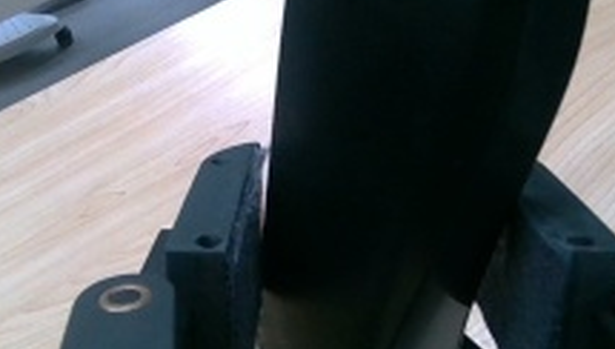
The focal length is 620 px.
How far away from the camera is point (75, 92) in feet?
1.714

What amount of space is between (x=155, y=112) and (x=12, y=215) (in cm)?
12.7

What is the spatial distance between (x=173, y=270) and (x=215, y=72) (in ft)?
1.455

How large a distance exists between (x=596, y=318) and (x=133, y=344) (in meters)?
0.052

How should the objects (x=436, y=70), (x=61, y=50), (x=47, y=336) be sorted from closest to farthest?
1. (x=436, y=70)
2. (x=47, y=336)
3. (x=61, y=50)

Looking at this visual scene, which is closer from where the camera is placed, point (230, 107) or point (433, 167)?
point (433, 167)

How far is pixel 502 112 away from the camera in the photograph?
0.233ft

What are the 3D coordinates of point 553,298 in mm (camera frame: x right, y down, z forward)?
(30, 15, 75)

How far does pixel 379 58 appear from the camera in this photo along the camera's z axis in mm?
72

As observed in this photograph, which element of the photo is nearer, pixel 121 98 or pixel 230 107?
pixel 230 107

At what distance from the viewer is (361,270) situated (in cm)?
7.8

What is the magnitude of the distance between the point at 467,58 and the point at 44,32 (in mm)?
1998

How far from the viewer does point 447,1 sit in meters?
0.067

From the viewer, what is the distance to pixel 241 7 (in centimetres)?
57.7

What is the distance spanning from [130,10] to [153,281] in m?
2.066

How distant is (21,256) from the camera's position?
0.390m

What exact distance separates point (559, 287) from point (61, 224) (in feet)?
1.249

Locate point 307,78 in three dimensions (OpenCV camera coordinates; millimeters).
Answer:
(0, -13, 81)

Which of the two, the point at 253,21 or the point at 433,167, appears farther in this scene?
the point at 253,21

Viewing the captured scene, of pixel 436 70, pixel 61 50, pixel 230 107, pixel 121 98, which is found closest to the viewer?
pixel 436 70

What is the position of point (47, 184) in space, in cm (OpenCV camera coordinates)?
(-18.5, 0.7, 43.8)

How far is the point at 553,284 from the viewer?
0.075 m

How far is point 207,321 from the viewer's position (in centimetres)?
7.4
